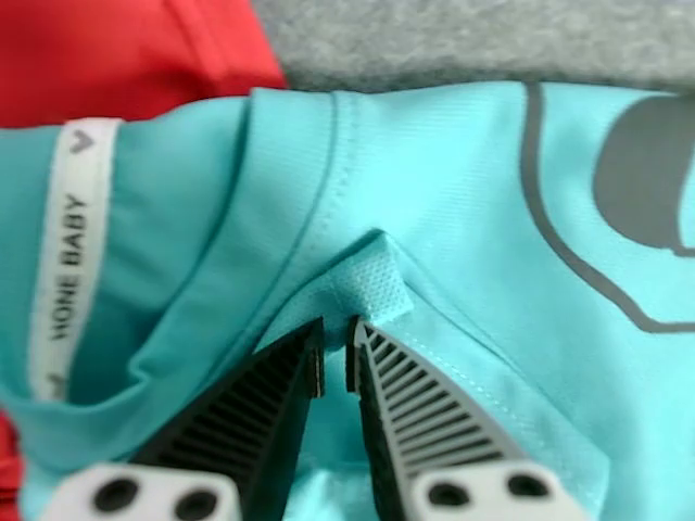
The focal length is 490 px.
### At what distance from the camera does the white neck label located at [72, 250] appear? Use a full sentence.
The distance from the camera to the white neck label located at [72, 250] is 0.122 m.

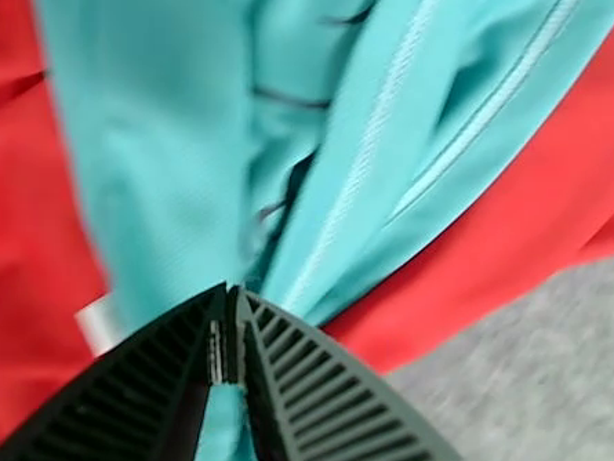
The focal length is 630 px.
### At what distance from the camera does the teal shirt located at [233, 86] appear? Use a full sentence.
The distance from the camera to the teal shirt located at [233, 86] is 0.174 m.

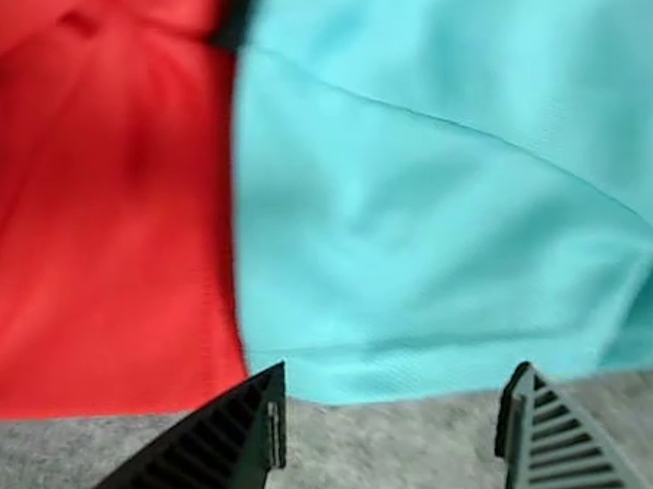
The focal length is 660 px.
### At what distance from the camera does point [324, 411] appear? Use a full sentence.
The distance from the camera to point [324, 411] is 0.199 m.

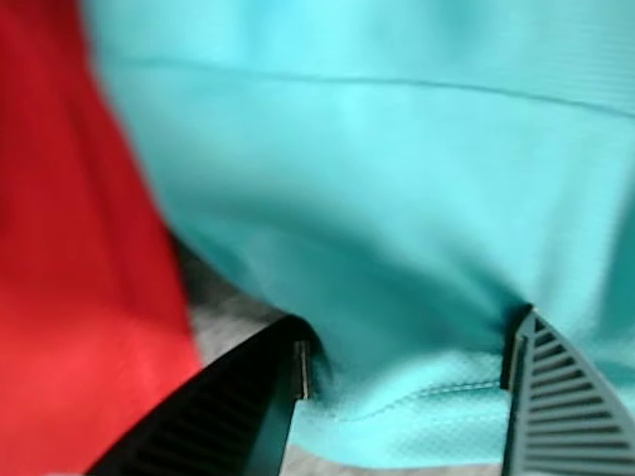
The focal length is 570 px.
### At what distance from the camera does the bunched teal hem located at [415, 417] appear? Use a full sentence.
The distance from the camera to the bunched teal hem located at [415, 417] is 0.128 m.

